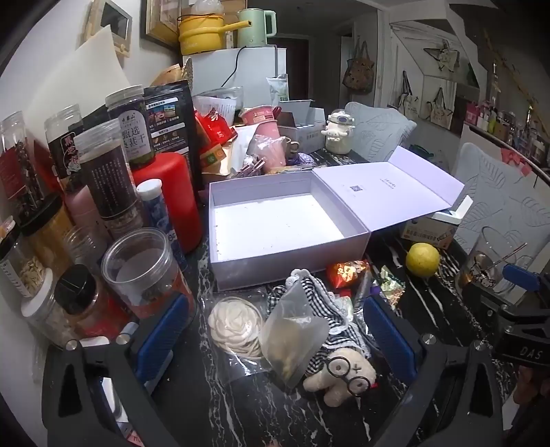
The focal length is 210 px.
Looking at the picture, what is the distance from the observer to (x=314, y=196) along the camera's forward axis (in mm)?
459

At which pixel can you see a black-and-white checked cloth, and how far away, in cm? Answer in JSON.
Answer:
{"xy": [323, 303], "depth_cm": 19.6}

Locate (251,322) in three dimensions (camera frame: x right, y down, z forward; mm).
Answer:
(-26, 106, 233)

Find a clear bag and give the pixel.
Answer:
[235, 326]

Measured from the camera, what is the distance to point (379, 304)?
0.092 metres

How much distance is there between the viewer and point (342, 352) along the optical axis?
0.502ft

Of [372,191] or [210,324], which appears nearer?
[210,324]

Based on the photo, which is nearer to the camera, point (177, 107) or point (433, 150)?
point (177, 107)

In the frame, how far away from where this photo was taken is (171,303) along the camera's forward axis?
90 millimetres

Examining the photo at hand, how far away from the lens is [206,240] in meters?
0.362

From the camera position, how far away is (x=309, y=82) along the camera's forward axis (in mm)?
3093

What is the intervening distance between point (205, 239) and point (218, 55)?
93.3 centimetres

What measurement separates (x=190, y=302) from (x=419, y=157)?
541mm

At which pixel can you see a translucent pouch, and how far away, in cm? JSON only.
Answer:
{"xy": [292, 337], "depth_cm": 15.4}

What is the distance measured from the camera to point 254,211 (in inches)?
16.51

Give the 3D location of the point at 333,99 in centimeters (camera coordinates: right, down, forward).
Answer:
(92.9, -206.8, 272.6)

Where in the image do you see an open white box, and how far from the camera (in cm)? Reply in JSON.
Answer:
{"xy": [278, 224], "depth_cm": 38.8}

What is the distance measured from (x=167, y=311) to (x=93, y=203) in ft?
0.744

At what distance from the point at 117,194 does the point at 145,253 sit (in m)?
0.080

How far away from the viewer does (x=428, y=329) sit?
0.213m

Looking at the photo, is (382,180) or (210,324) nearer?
(210,324)
